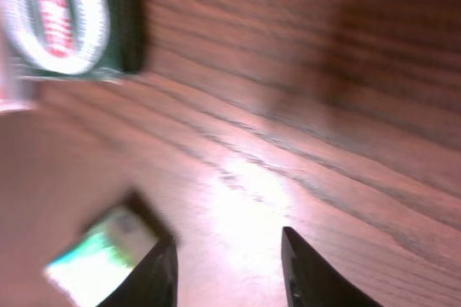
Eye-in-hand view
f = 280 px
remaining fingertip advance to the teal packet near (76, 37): 6.4cm
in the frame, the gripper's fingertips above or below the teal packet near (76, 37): Below
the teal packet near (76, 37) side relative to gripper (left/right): Left
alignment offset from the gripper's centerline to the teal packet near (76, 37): 6.7cm left, 6.7cm up
